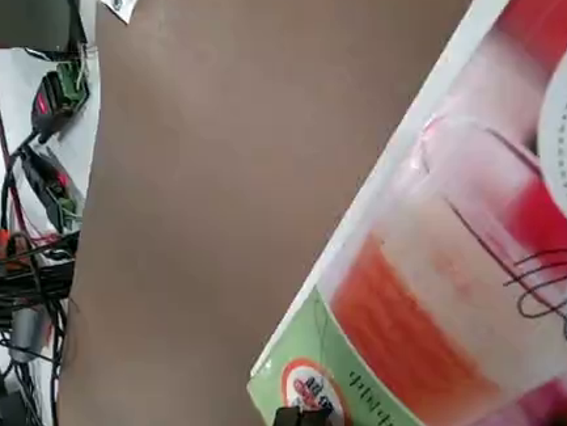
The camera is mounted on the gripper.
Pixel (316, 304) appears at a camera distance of 0.16 metres.
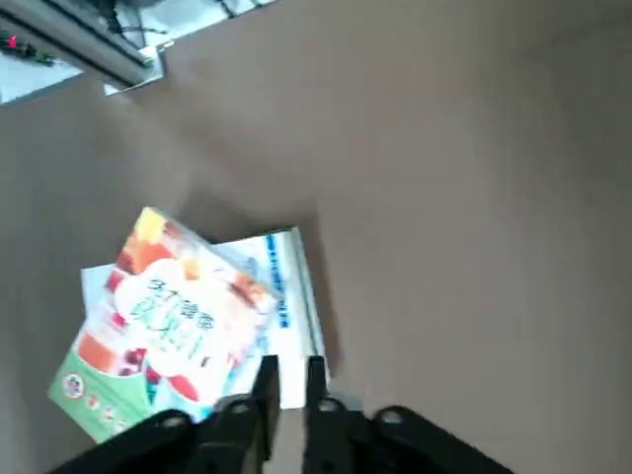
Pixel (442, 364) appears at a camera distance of 0.38 metres.
